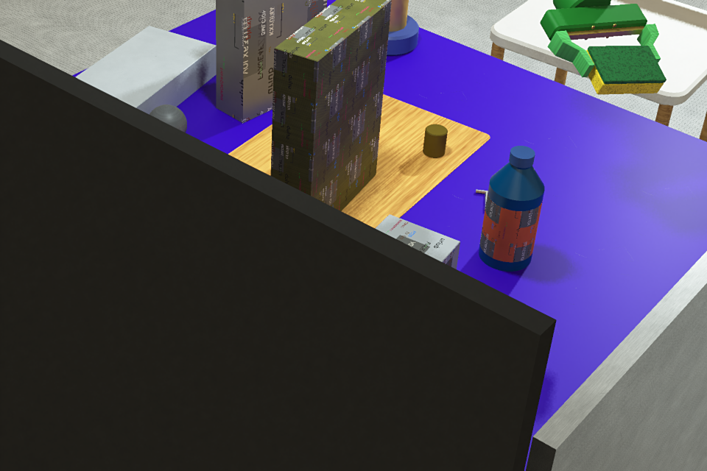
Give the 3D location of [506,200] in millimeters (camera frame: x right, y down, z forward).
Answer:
(186, -43, 1472)

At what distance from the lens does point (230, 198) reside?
0.882m

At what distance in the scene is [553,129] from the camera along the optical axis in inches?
71.71

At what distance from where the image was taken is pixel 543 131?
181.5 cm

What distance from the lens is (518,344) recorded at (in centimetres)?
76.6

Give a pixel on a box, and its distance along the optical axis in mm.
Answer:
[154, 69], 1786 mm

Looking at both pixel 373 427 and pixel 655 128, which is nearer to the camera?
pixel 373 427

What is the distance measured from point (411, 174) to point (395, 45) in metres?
0.347

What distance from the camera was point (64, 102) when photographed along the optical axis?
3.147 feet

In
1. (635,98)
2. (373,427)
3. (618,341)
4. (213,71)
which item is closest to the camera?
(373,427)

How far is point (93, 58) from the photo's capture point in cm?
327.1

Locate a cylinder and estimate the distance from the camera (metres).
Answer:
(434, 140), 1.715 metres

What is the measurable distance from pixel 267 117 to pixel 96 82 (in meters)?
0.252

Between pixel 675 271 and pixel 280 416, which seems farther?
pixel 675 271

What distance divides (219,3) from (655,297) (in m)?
0.720

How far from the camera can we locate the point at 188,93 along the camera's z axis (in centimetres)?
182.3

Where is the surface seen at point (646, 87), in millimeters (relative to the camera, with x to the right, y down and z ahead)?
(367, -186, 1518)

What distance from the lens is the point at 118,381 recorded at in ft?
3.623

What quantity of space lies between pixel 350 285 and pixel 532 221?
2.267 feet
